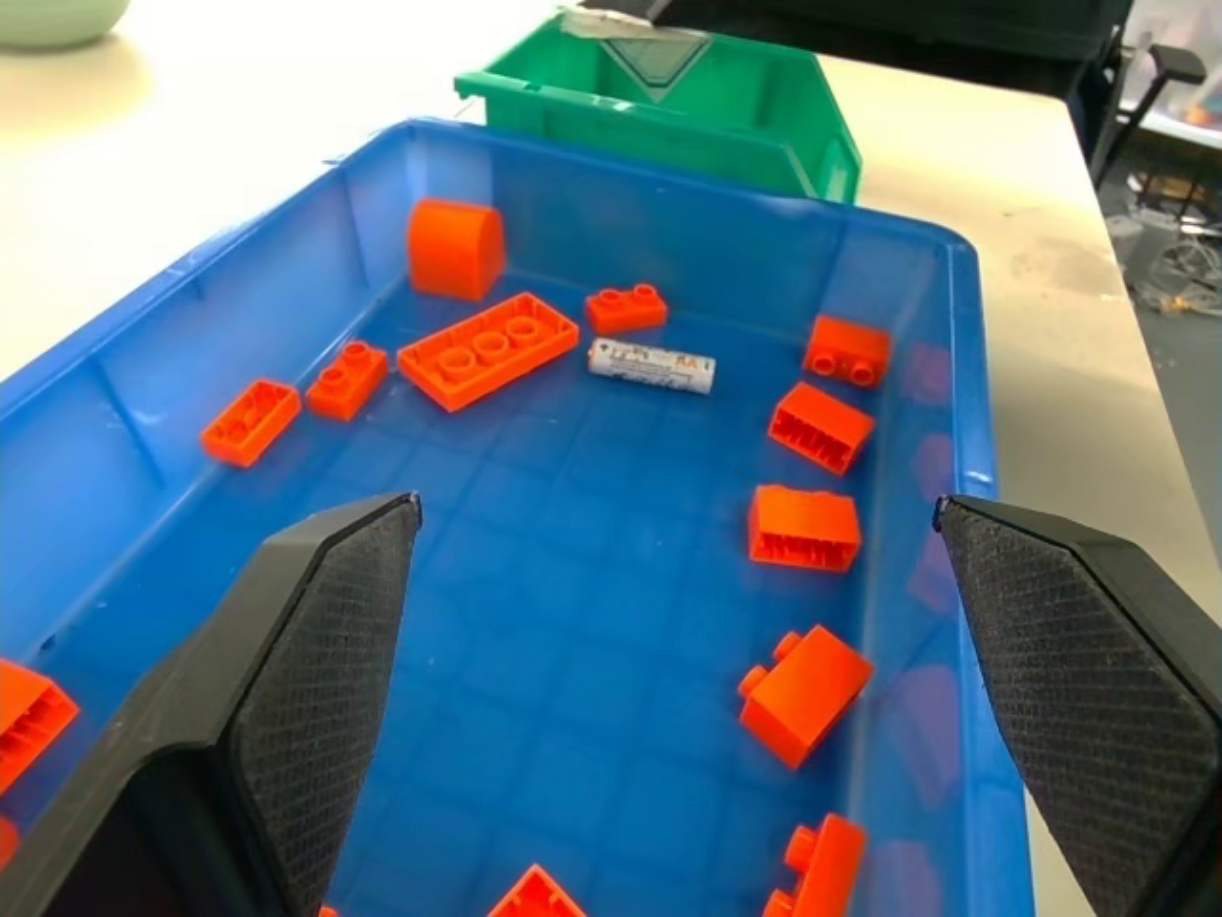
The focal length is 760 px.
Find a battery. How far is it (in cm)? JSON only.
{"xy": [642, 363], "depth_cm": 27.4}
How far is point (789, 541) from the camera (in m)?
0.226
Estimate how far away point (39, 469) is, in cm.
18.0
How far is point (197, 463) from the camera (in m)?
0.229
